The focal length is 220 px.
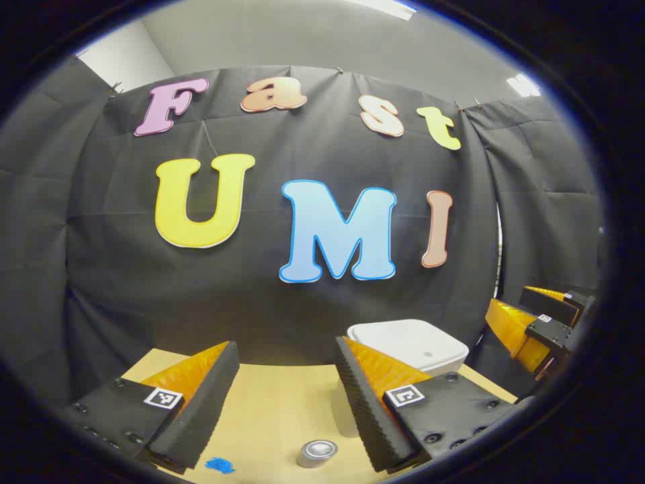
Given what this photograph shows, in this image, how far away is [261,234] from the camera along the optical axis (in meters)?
0.62

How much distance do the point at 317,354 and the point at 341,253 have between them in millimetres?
402

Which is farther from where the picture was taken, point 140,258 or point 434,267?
point 434,267

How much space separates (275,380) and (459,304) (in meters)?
0.81

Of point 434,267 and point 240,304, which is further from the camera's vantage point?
point 434,267

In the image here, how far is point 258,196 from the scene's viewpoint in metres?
0.62

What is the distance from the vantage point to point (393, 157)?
2.312 ft

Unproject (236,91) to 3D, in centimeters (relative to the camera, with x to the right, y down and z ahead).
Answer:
(-30.4, -69.5, 60.9)

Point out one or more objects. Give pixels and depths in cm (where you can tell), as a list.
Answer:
- pop can [317,452]
- bin [410,343]
- table [277,402]: 43.0 cm

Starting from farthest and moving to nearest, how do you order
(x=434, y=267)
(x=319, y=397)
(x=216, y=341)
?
1. (x=434, y=267)
2. (x=216, y=341)
3. (x=319, y=397)

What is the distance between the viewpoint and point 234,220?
599 mm

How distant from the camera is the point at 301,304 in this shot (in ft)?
2.08

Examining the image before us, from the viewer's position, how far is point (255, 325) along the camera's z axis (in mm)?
609

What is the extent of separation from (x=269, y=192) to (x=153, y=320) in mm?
648

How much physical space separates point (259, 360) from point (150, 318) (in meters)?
0.43

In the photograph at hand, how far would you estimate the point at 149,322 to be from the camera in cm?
52.3

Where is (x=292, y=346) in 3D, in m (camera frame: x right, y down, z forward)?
(-0.086, 0.393, 0.631)

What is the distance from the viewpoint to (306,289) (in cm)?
63.9
